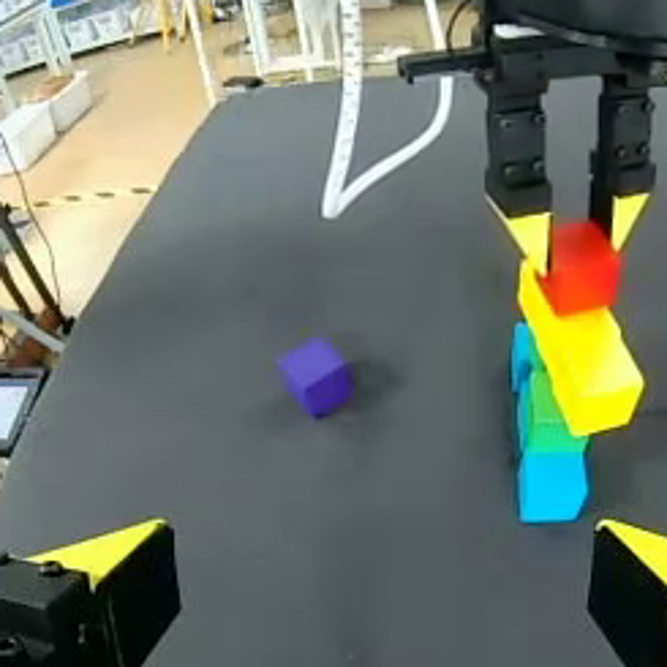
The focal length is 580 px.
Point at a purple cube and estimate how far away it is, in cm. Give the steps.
Position in the image: (311, 379)
Edge pixels: (291, 351), (343, 403)
Apparent size = √((343 - 291)² + (403 - 351)²) = 74 px
Physical size ≈ 4.4 cm
Depth = focal length × physical size / apparent size = 580 × 4.4 / 74 = 34.5 cm
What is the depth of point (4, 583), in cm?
6.0
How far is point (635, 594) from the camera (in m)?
0.08
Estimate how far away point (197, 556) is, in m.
0.28
